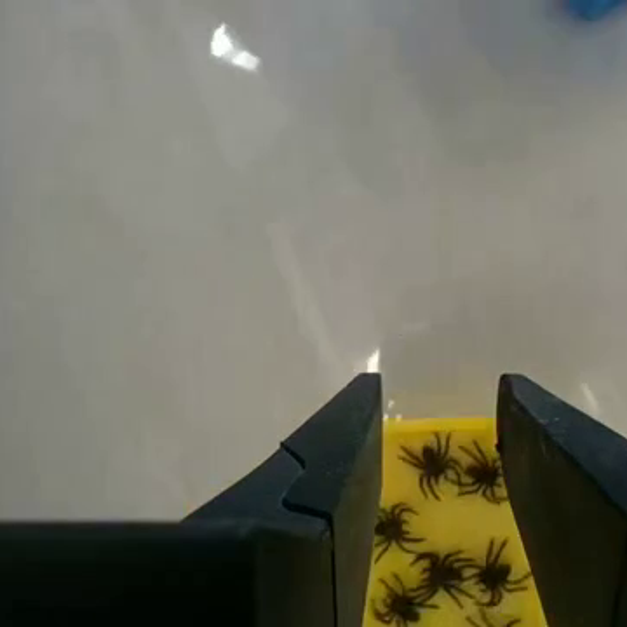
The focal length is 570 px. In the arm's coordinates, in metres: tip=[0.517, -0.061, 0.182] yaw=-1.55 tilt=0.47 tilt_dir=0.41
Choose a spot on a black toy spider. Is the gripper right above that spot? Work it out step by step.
Black toy spider: at (493, 573)
Spot straight below the gripper: (487, 375)
Offset right in the picture ≈ 0.003 m
Offset up in the picture ≈ -0.096 m
Picture right, in the arm's axes = (cos(yaw), sin(yaw)) = (cos(-1.55), sin(-1.55)) = (0.021, -1.000)
Picture up, in the arm's axes = (-sin(yaw), cos(yaw)) = (1.000, 0.021)
Move = offset right × picture right + offset up × picture up = 0.003 × (0.021, -1.000) + (-0.096) × (1.000, 0.021) = (-0.096, -0.005) m
Target = tip + move = (0.517, -0.061) + (-0.096, -0.005) = (0.421, -0.066) m
Length of the move = √((-0.096)² + (-0.005)²) = 0.096 m
Lined up (within 0.02 m)? 0.096 ≥ 0.02, so no
